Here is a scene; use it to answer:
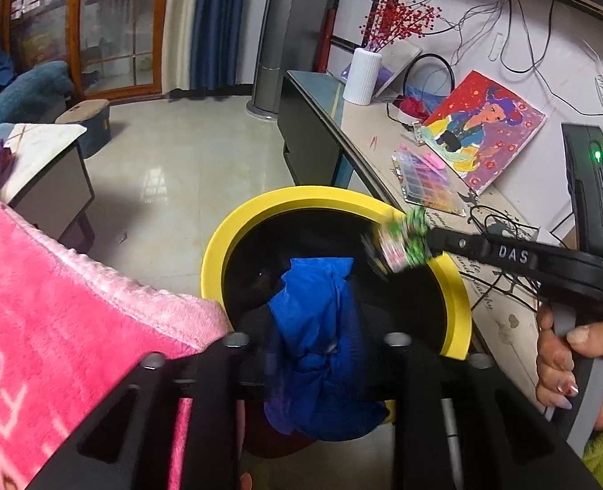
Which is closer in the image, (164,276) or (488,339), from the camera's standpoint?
(488,339)

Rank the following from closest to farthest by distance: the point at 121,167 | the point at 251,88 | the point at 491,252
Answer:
the point at 491,252 < the point at 121,167 < the point at 251,88

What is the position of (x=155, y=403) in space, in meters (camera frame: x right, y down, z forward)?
(-0.036, 0.040, 0.053)

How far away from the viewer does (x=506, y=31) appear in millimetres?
419

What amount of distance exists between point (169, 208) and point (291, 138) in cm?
55.6

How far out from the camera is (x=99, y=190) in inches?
37.50

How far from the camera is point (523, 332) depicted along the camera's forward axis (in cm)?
32.1

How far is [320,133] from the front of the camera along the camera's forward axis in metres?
0.757

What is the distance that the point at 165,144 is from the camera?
1246 millimetres

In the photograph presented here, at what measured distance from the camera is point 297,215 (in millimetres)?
327

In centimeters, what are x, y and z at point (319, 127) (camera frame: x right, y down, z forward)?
(5.2, -34.4, 75.9)

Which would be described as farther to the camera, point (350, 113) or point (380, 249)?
point (350, 113)

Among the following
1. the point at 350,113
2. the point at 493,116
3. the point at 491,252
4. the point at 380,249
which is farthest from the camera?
the point at 350,113

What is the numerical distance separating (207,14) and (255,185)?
1215mm

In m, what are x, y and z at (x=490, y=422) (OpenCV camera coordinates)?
(0.042, 0.042, 0.042)

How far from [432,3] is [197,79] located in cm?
149.2

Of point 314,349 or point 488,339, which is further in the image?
point 488,339

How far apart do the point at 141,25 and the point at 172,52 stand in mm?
496

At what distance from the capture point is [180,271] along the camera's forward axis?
0.801 meters

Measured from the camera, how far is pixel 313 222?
34.1 cm

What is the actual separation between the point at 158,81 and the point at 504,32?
2148 millimetres

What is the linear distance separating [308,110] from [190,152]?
70.6cm

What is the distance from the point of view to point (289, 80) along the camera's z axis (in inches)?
38.26
